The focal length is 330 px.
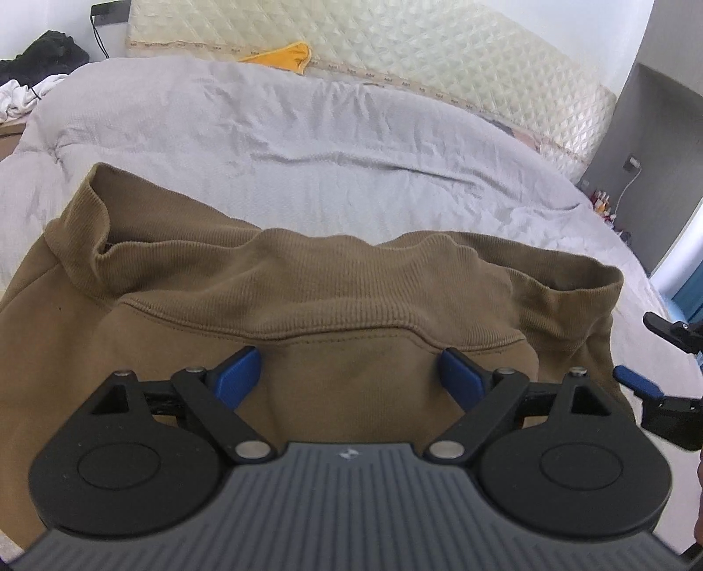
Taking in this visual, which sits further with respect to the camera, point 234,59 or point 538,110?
point 538,110

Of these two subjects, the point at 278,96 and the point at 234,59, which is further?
the point at 234,59

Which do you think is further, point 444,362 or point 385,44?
point 385,44

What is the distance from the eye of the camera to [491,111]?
100.7 centimetres

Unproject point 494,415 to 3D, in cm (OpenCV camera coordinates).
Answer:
(3.6, 3.5, 7.1)

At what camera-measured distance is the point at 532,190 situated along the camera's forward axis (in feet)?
2.580

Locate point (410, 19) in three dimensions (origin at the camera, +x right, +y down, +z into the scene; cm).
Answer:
(18.2, -79.2, 78.1)

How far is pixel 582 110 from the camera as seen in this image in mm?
1013

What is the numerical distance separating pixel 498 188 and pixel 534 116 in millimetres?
597

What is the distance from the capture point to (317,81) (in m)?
0.641

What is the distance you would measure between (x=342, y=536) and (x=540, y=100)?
1.393 m

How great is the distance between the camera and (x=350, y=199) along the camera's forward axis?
0.553 m

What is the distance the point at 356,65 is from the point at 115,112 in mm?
703

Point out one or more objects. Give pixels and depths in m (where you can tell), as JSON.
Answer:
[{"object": "quilted cream mattress", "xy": [396, 48], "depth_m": 0.842}, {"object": "brown sweatshirt", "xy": [273, 299]}, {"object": "grey bed cover", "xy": [308, 145], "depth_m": 0.611}, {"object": "orange cloth", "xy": [286, 55], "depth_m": 0.756}]

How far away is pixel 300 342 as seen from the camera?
12.8 cm

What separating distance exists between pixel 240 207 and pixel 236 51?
66.5cm

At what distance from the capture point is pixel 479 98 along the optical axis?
0.973 m

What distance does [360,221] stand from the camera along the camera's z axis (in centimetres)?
51.9
